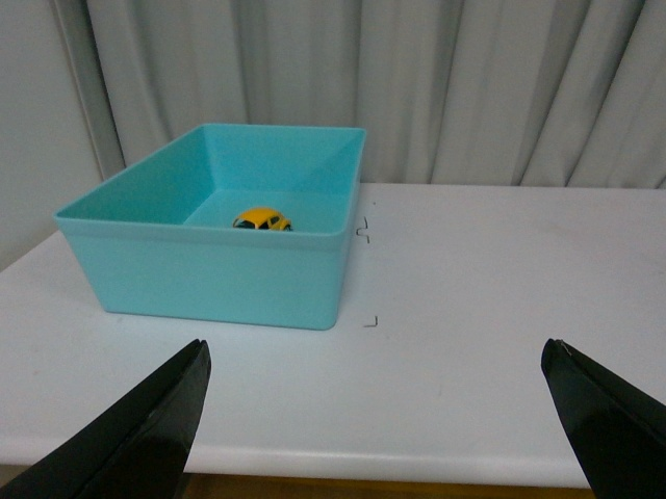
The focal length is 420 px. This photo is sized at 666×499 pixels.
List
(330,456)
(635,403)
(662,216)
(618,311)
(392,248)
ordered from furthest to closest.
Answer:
(662,216), (392,248), (618,311), (330,456), (635,403)

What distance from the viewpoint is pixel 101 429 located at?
0.070 metres

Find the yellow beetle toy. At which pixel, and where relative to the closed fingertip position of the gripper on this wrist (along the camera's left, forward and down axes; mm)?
(261, 218), offset (93, 395, -65)

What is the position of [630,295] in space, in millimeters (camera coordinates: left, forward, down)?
(-324, 448, 44)

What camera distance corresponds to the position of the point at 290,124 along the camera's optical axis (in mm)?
612

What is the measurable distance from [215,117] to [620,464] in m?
0.611

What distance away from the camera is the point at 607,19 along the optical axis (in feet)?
1.684

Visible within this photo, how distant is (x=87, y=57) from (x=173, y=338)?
0.435 m

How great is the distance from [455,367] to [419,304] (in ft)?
0.284

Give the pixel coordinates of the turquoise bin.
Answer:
(209, 274)

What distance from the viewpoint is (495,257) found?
0.508 meters

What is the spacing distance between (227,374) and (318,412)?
0.277ft

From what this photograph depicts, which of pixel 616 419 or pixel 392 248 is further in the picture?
pixel 392 248

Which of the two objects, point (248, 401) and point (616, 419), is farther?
point (248, 401)

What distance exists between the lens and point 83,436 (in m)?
0.066

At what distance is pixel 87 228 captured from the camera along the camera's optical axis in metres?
0.339

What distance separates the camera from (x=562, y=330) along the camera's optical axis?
395 millimetres

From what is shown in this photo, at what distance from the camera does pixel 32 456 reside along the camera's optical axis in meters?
0.281

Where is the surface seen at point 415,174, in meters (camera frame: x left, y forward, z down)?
(-0.127, 0.637, -0.125)
